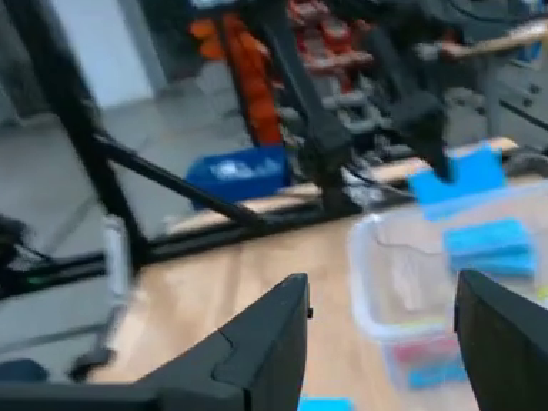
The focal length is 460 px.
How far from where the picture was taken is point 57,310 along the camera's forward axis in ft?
8.20

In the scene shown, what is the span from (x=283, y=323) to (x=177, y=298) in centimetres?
67.6

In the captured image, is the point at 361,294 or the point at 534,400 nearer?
the point at 534,400

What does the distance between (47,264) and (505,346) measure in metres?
0.94

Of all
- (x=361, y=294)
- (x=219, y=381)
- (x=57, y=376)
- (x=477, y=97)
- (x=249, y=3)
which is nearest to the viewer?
(x=219, y=381)

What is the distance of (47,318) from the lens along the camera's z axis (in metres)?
2.44

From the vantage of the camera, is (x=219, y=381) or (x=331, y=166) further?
(x=331, y=166)

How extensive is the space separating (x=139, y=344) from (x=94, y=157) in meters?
0.30

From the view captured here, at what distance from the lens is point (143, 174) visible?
2.559 ft

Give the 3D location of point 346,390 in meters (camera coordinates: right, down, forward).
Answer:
(0.076, 0.194, 0.474)

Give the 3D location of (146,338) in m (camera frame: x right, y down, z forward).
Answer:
(-0.173, 0.185, 0.659)

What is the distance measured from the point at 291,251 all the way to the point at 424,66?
1.197ft

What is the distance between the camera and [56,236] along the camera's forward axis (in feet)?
10.40

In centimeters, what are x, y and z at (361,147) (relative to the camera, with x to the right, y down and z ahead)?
(45.7, -29.7, 234.0)

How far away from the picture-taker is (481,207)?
493 millimetres

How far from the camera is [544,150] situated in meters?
0.74

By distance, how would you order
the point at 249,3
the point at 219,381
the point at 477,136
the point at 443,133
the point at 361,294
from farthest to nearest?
the point at 477,136
the point at 249,3
the point at 443,133
the point at 361,294
the point at 219,381

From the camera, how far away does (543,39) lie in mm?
2034

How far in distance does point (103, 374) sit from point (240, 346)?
61.6 centimetres

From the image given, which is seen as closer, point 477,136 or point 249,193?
point 249,193

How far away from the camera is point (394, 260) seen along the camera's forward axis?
0.52 meters

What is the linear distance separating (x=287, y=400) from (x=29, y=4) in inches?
29.41

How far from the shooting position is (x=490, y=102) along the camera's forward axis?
8.572 ft
